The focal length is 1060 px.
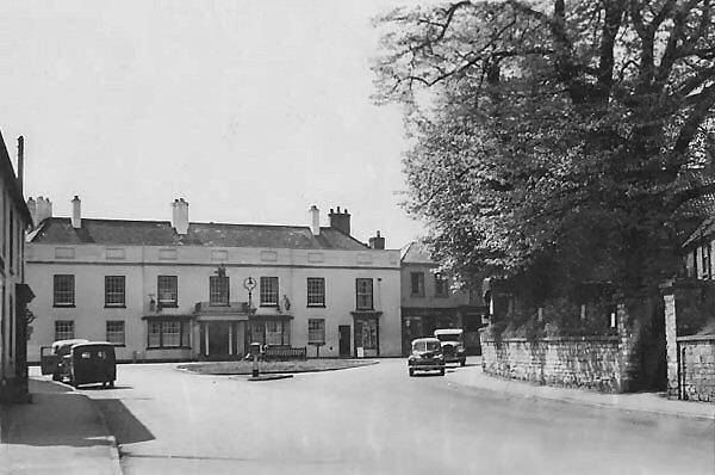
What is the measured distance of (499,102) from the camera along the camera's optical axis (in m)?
26.5

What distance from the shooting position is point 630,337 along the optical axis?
2514 centimetres

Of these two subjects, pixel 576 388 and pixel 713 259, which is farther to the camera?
pixel 713 259

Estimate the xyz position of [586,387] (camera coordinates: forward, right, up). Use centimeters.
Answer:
(2708, 587, -382)

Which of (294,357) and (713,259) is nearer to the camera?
(713,259)

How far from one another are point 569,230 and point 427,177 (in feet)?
23.4

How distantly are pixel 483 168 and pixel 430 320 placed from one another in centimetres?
4791

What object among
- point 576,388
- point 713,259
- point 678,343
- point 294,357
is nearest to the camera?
point 678,343

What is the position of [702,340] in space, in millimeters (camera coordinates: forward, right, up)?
(21500, 7004, -2093)

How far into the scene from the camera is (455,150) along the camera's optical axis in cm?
2998

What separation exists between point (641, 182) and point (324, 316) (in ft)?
153

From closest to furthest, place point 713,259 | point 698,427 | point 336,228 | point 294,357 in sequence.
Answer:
1. point 698,427
2. point 713,259
3. point 294,357
4. point 336,228

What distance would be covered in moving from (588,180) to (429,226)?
36.2ft

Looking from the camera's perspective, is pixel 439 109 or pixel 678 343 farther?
pixel 439 109

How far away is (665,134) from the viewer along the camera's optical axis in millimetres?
25328

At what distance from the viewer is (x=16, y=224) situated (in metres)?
31.5

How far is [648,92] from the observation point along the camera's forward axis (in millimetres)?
24719

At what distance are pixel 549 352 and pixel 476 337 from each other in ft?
146

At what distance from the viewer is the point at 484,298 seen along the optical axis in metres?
40.8

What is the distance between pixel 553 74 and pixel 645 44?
2.26 m

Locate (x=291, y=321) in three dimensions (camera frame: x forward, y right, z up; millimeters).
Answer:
(69312, -4329, -5499)

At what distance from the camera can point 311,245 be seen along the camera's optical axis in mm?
72438

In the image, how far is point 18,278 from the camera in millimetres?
33219
